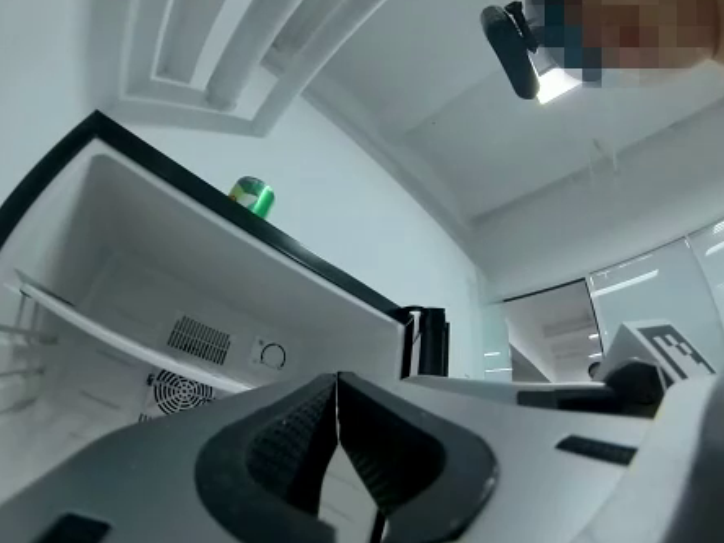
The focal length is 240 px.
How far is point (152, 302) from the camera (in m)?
0.299
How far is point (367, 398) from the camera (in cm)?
8.2
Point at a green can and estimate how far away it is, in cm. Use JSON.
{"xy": [251, 198], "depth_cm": 31.7}
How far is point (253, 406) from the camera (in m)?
0.072
